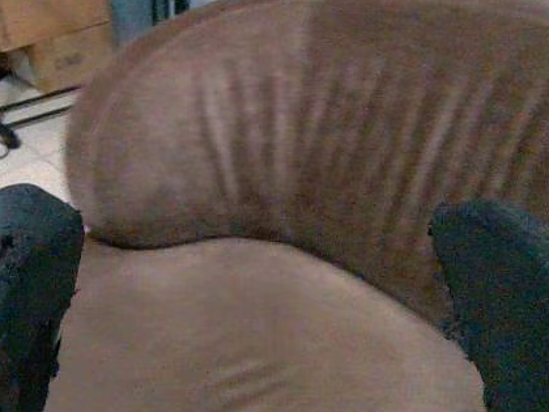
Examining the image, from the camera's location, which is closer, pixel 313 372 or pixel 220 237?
pixel 313 372

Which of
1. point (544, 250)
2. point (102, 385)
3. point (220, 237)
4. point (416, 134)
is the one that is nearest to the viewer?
point (544, 250)

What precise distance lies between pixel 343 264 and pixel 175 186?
24.9cm

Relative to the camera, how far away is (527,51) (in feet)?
1.93

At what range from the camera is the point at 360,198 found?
685 millimetres

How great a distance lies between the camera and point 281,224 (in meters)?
0.76

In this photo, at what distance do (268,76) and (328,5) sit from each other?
0.12 meters

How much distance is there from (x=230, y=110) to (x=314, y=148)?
121 millimetres

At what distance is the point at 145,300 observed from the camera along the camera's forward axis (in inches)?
25.12

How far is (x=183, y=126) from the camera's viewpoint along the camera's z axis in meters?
0.69

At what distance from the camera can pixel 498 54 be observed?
0.60m

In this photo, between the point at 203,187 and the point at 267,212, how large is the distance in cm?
9.8

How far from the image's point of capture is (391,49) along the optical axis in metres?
0.65

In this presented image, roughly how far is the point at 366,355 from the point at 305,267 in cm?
15.6

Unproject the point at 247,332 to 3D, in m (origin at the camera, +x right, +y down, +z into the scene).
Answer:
(-0.032, 0.143, 0.613)

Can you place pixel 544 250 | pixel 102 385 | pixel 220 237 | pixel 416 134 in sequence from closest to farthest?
pixel 544 250 → pixel 102 385 → pixel 416 134 → pixel 220 237

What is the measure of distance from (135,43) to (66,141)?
0.535 ft

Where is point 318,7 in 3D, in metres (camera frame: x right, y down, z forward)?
(0.057, -0.261, 0.690)

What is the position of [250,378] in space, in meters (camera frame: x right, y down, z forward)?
(-0.027, 0.177, 0.561)

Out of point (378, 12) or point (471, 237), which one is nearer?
point (471, 237)

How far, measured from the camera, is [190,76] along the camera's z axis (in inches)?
26.56

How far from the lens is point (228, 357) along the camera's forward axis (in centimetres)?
57.9
